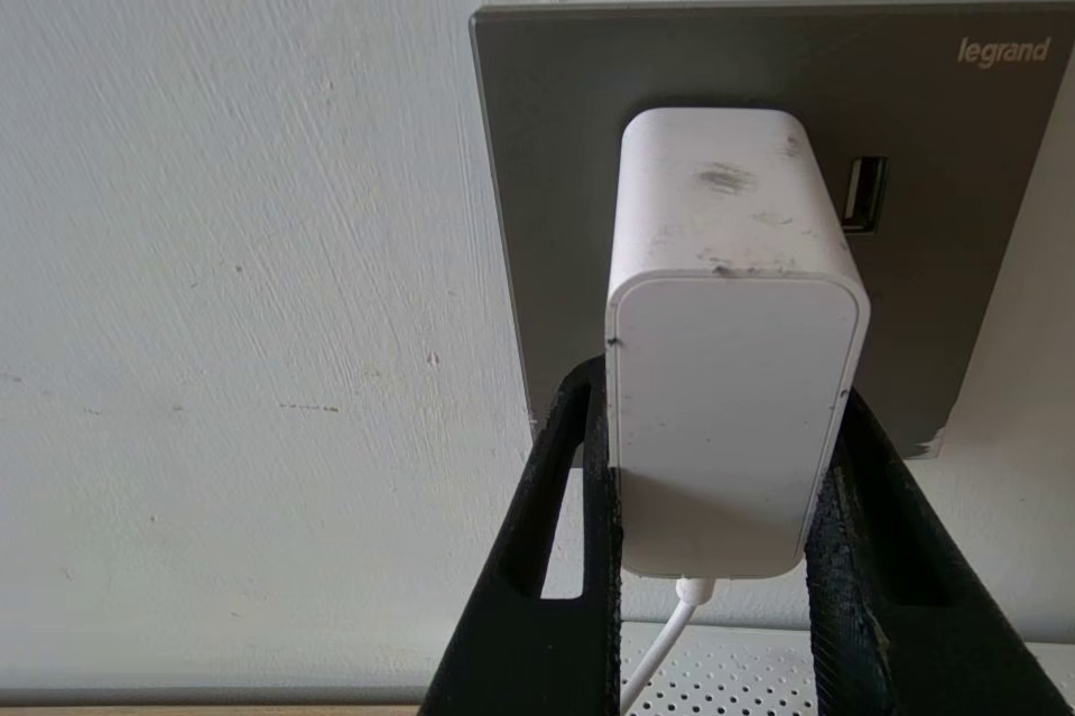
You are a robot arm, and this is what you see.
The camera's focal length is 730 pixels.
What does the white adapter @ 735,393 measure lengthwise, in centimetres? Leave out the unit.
7.4
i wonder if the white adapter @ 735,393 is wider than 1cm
Yes.
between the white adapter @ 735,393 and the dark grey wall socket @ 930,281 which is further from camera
dark grey wall socket
